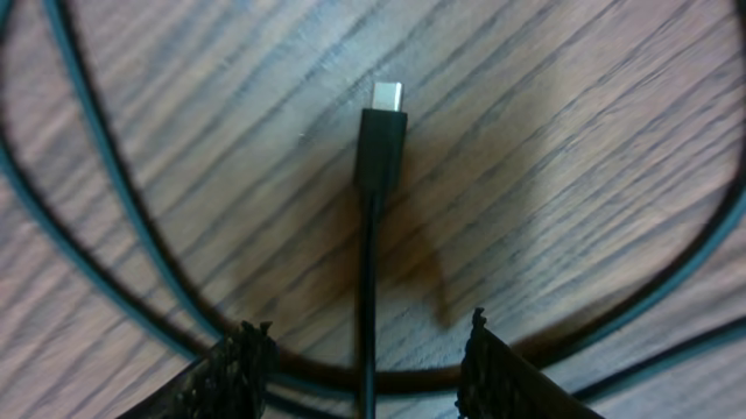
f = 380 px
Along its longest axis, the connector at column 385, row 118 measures 30 millimetres.
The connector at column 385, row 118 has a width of 12 millimetres.
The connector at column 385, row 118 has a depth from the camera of 97 millimetres.
